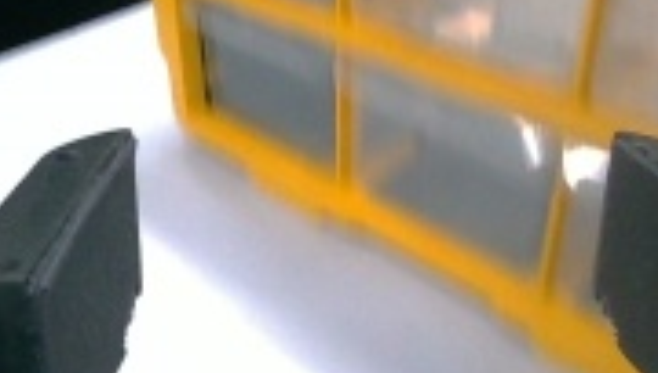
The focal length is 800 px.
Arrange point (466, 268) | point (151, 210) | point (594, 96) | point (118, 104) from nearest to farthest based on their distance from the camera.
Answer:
point (594, 96) → point (466, 268) → point (151, 210) → point (118, 104)

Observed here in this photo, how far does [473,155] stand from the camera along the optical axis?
35.7 centimetres

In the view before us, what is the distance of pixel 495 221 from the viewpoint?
14.30 inches

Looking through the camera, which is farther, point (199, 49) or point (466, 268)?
point (199, 49)

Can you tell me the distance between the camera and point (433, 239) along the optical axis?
395 mm

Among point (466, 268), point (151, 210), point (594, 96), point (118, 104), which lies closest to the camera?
point (594, 96)

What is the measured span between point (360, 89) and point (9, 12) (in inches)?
43.06

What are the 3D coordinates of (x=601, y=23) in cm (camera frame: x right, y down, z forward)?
(9.7, -5.8, 28.5)

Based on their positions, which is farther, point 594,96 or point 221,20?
point 221,20

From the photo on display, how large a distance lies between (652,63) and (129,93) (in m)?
0.391

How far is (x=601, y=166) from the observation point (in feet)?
1.000

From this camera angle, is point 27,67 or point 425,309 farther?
point 27,67

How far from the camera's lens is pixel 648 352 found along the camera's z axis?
0.101 m

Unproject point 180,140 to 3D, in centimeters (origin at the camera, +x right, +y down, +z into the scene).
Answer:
(-9.7, -3.0, 51.7)

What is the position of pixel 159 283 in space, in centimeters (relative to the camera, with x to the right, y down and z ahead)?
(-8.7, 4.9, 40.5)

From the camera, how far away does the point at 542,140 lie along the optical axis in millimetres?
319

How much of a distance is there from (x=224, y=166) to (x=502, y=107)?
0.215 metres

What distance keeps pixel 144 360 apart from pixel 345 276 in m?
0.108

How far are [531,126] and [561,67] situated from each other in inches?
1.06

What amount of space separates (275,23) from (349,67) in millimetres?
53

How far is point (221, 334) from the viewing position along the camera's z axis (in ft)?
1.233

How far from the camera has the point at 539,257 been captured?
1.155 feet

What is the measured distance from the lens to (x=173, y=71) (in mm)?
491
